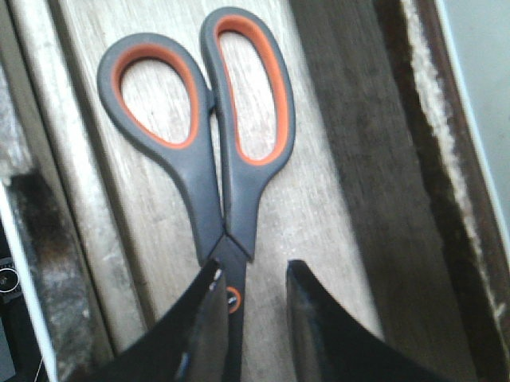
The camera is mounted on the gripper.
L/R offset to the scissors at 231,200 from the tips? Left: 0.4 in
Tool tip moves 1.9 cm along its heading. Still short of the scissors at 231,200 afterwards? Yes
